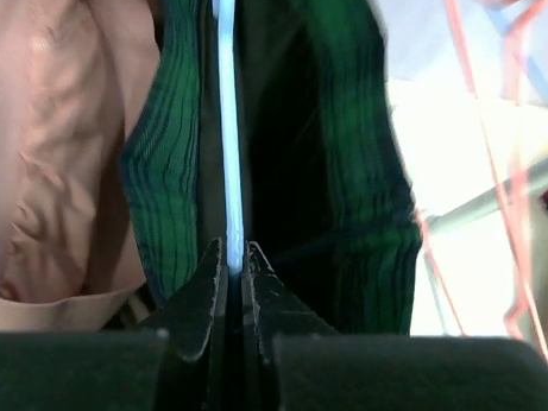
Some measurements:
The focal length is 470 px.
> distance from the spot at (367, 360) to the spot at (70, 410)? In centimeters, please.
2.1
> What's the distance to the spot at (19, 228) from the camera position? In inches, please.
7.8
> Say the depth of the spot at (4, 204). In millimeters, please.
192
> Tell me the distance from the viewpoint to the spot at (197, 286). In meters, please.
0.100
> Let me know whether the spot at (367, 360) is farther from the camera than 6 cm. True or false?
False
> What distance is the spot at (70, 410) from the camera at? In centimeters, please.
3.0
